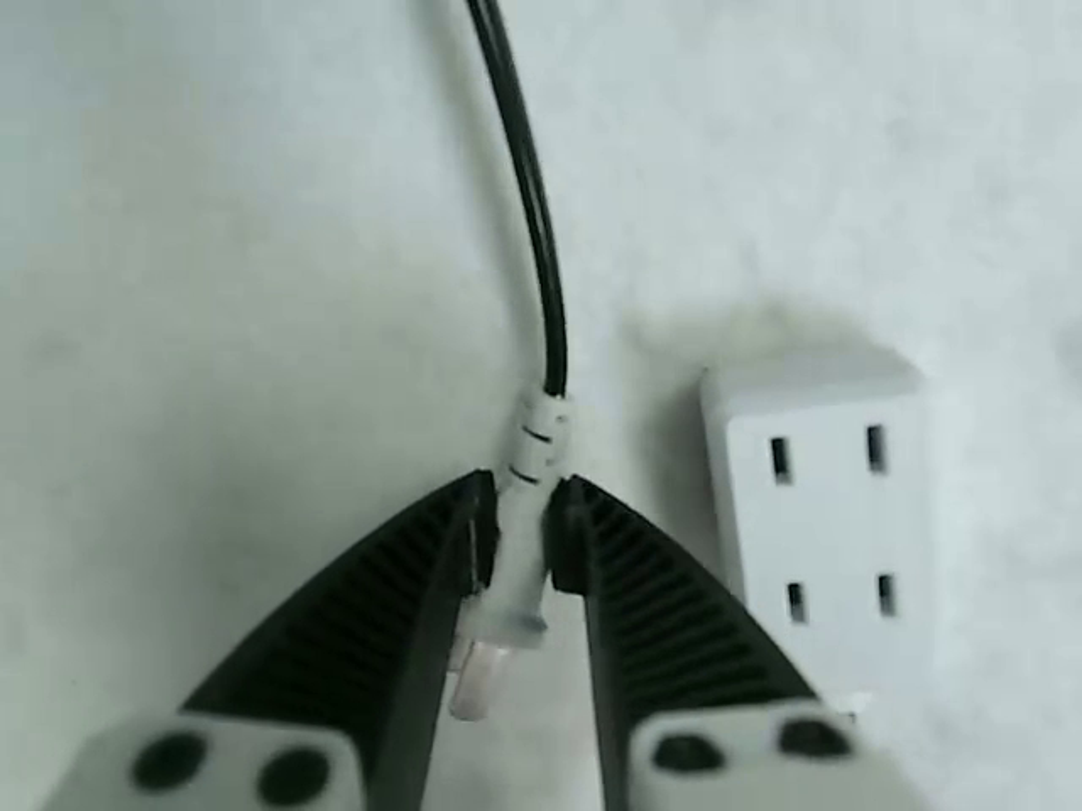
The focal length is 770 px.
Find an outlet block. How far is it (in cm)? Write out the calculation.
Position in the image: (819, 509)
Endpoints: (720, 541), (928, 516)
Size in pixels = √((928 − 720)² + (541 − 516)²) = 209 px
Physical size ≈ 2.7 cm
Depth = focal length × physical size / size in pixels = 770 × 2.7 / 209 = 9.9 cm
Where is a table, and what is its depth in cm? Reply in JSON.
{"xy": [203, 255], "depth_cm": 13.0}
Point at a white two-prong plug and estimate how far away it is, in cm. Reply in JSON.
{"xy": [516, 585], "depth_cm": 12.8}
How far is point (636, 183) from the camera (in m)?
0.114
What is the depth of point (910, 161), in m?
0.108
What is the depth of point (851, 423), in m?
0.096
